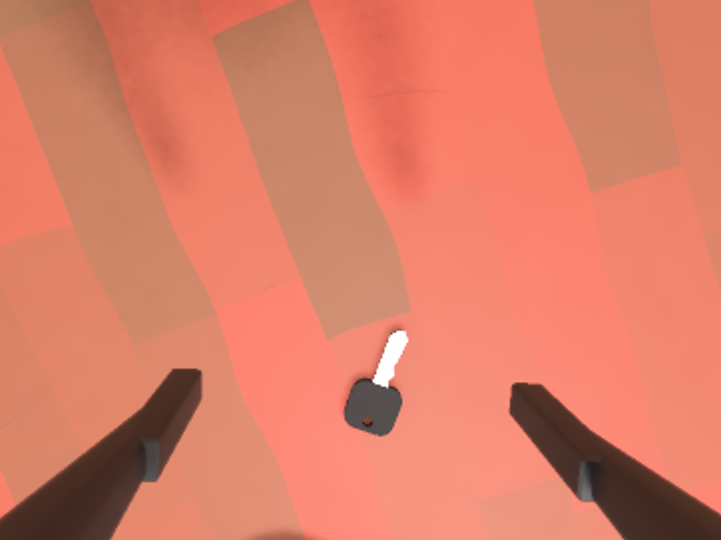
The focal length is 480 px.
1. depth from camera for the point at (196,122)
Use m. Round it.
0.17 metres
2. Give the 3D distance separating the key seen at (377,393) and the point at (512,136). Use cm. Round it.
11 centimetres
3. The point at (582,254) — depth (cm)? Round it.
18 centimetres
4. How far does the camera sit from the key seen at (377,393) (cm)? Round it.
19 centimetres
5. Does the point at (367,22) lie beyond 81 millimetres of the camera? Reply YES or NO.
YES
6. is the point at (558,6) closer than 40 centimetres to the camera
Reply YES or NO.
YES
